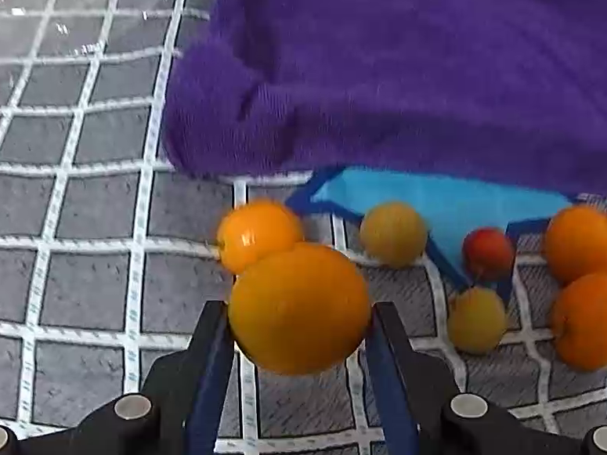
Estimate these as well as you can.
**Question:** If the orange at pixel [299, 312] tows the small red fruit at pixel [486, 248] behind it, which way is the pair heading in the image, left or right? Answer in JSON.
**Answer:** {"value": "left"}

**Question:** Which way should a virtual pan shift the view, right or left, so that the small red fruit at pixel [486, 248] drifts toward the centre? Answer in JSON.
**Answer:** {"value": "right"}

